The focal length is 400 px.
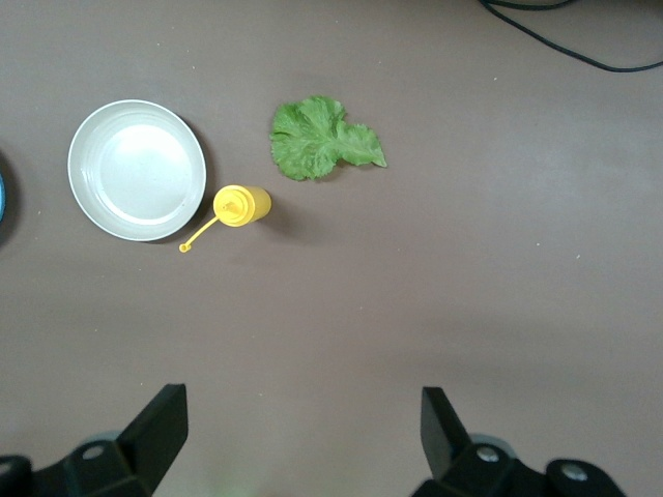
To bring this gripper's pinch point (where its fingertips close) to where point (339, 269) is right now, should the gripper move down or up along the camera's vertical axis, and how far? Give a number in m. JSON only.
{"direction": "up", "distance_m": 0.030}

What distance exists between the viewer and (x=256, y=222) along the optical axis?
0.601 m

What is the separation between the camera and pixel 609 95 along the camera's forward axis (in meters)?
0.569

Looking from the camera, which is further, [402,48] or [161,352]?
[161,352]

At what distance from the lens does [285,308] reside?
618mm

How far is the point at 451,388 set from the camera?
2.075 feet

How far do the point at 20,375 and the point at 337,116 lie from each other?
646 mm

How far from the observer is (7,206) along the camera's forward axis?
0.602m

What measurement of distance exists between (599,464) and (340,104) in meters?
0.704

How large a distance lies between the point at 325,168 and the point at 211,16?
0.884ft

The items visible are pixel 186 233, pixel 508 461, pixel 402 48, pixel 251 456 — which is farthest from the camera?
pixel 251 456

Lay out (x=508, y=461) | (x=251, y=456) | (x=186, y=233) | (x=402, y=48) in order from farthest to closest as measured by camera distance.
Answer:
(x=251, y=456) → (x=186, y=233) → (x=402, y=48) → (x=508, y=461)

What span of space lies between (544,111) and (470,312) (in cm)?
31.3

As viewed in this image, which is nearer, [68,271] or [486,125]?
[486,125]

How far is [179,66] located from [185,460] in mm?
617

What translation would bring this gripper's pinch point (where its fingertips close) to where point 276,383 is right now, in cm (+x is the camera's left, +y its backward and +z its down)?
(8.1, -47.2, 15.2)

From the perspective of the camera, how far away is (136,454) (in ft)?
0.371

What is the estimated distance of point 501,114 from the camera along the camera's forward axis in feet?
1.883

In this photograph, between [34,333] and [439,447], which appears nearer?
[439,447]

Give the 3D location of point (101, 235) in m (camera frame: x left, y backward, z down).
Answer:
(0.355, -0.606, -0.023)

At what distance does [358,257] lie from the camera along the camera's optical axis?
0.606 meters

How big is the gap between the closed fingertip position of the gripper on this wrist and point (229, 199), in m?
0.323

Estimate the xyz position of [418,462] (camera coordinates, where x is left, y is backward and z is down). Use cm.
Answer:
(-13.7, -65.0, 34.7)

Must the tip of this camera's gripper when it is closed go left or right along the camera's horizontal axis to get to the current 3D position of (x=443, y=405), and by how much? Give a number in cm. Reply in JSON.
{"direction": "right", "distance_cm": 4.7}

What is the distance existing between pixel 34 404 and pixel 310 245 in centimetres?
52.0

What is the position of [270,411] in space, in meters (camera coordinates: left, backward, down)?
(0.102, -0.642, 0.259)

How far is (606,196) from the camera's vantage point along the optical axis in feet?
1.930
